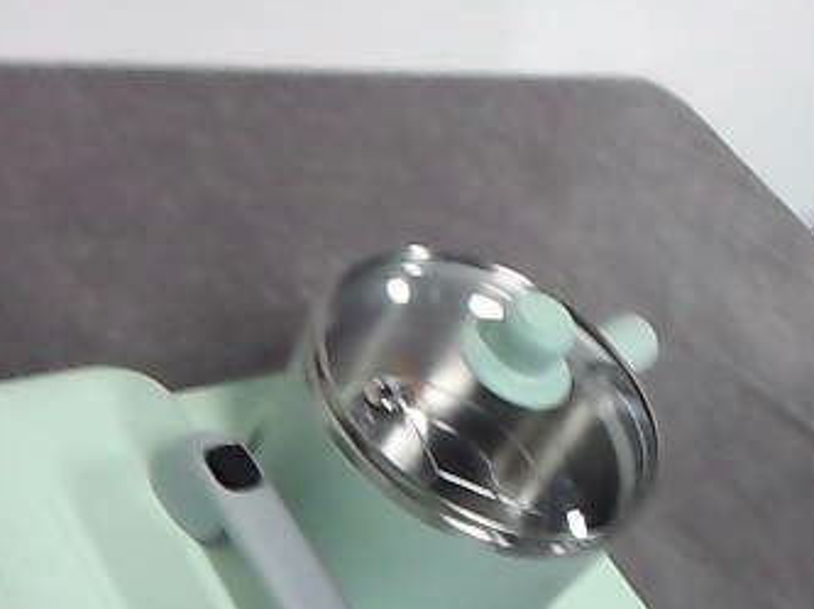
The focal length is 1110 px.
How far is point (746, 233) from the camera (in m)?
0.98
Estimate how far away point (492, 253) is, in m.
0.78
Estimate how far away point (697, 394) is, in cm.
77.7
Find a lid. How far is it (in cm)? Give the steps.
Pixel: (473, 394)
Edge pixels: (312, 336), (653, 465)
Size in the image = √((653 - 312)² + (465 - 336)²) = 365 px
Actual size ≈ 15.5 cm
Distance from the camera = focal length × actual size / size in the image = 1110 × 15.5 / 365 = 47.1 cm
